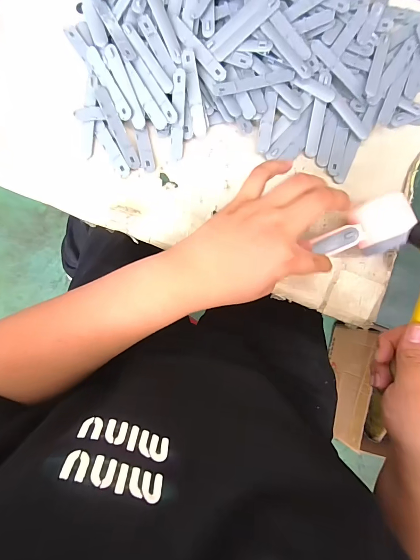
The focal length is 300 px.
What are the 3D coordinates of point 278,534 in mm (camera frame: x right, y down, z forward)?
(49, 182, 214)

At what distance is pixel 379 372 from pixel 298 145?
0.870ft

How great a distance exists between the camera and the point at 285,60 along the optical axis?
0.338m

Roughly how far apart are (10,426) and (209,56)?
16.07 inches

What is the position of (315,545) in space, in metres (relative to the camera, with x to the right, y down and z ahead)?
(0.076, 0.193, 0.218)

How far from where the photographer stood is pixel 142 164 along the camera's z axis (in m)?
0.340

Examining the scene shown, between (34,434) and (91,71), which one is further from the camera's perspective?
(91,71)

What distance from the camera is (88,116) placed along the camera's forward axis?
1.096 feet

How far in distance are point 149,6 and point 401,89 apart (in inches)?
11.99

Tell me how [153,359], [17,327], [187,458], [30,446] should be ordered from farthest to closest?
1. [153,359]
2. [17,327]
3. [187,458]
4. [30,446]

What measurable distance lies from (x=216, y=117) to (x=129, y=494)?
0.362 meters

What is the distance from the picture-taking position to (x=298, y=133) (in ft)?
1.161

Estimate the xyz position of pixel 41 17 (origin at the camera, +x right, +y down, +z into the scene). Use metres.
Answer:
(-0.190, -0.296, 0.339)

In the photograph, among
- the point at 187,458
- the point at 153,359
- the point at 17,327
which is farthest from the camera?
the point at 153,359

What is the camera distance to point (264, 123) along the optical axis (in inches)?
13.62

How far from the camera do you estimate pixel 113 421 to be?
21.1 centimetres

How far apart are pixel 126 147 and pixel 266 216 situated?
0.193 metres

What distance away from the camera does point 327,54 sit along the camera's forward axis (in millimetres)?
348

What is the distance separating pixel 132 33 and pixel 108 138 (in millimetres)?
118

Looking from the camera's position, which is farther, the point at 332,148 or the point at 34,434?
the point at 332,148

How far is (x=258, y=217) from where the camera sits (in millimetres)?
249

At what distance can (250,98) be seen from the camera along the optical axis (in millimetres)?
343

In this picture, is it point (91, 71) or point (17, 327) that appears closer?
point (17, 327)
